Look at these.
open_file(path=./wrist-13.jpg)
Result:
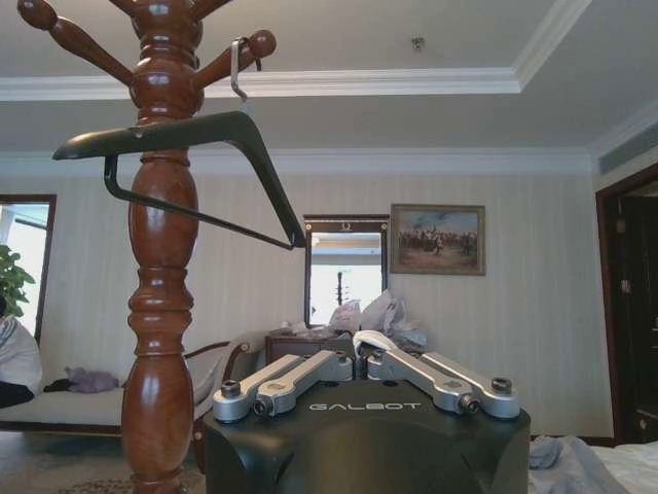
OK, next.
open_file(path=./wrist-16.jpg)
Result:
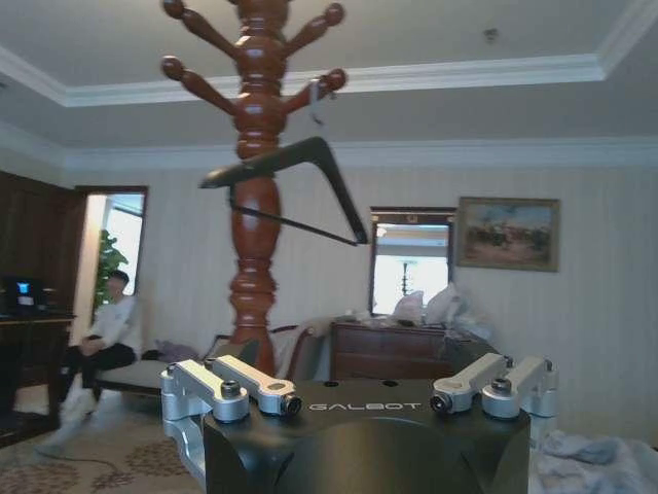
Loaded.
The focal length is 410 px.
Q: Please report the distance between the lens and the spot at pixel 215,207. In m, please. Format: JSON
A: {"answer_m": 4.02}
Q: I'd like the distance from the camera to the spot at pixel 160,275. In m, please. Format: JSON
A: {"answer_m": 4.05}
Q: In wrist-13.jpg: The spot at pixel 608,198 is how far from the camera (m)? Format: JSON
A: {"answer_m": 3.35}
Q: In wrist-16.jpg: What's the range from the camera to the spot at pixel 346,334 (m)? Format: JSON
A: {"answer_m": 3.13}
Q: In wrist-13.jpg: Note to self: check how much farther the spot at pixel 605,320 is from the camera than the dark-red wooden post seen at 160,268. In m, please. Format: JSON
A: {"answer_m": 2.86}
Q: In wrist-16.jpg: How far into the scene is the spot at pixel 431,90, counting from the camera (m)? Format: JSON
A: {"answer_m": 2.73}
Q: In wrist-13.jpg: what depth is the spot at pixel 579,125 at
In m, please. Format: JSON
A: {"answer_m": 3.10}
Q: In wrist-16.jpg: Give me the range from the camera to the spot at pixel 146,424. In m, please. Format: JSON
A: {"answer_m": 3.09}
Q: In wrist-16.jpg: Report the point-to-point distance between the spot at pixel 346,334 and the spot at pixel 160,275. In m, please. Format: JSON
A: {"answer_m": 2.08}
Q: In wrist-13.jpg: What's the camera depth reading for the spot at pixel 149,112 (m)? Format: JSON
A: {"answer_m": 0.49}
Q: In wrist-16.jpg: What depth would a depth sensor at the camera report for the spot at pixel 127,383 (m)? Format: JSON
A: {"answer_m": 3.18}
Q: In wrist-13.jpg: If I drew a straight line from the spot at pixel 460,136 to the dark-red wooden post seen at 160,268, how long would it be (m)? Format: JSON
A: {"answer_m": 3.26}
